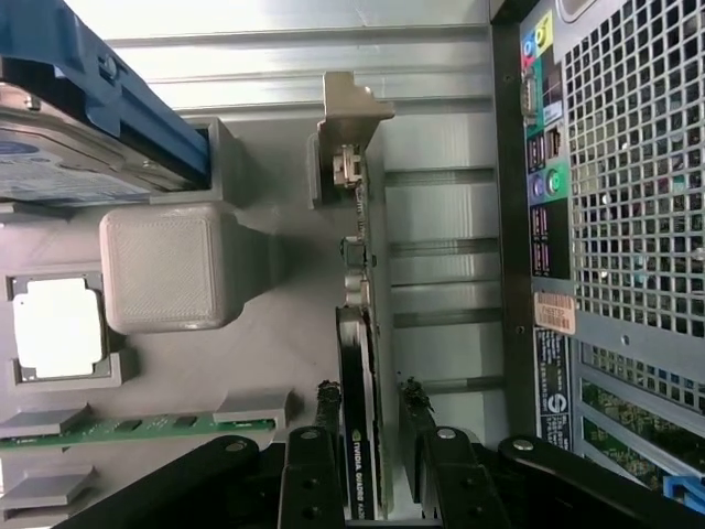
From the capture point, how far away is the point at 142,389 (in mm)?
235

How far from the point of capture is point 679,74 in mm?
127

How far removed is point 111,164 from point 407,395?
0.127 metres

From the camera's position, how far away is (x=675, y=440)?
0.501ft

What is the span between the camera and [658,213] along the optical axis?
5.46 inches

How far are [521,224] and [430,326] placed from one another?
0.244ft

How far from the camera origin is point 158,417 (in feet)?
0.763

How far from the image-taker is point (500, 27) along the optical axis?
0.736 ft

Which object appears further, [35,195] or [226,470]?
[35,195]

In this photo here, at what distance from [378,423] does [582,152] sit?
5.46 inches

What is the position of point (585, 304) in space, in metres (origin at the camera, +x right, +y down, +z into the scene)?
(0.099, 0.015, 0.183)

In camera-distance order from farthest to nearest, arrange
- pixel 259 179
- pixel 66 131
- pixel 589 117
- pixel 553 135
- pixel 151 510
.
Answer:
pixel 259 179, pixel 553 135, pixel 589 117, pixel 66 131, pixel 151 510

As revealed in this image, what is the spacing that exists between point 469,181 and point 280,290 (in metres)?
0.122

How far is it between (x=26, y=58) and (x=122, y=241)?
0.125 ft

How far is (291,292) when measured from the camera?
23.8 centimetres

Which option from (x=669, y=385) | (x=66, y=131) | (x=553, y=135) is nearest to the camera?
(x=66, y=131)

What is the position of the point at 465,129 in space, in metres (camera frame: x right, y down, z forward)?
(0.064, -0.079, 0.243)

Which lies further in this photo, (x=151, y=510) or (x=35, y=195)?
(x=35, y=195)

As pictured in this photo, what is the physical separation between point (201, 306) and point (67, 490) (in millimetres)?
193

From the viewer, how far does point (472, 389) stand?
0.247 meters

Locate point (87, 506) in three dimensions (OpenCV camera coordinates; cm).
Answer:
(-14.0, 12.6, 22.7)

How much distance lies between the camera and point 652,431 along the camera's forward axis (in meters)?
0.166

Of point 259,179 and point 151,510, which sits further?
point 259,179
